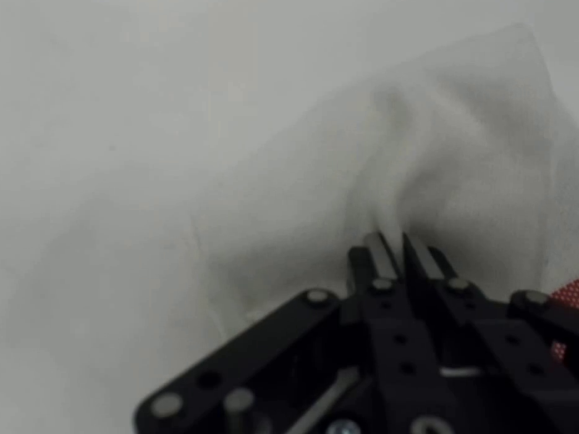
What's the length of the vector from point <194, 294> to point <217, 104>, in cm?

That's roughly 9 cm.

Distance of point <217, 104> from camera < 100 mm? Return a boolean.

false

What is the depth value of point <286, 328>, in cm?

Point <286, 328> sits about 11 cm away.

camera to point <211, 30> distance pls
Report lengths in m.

It's about 0.22 m away.

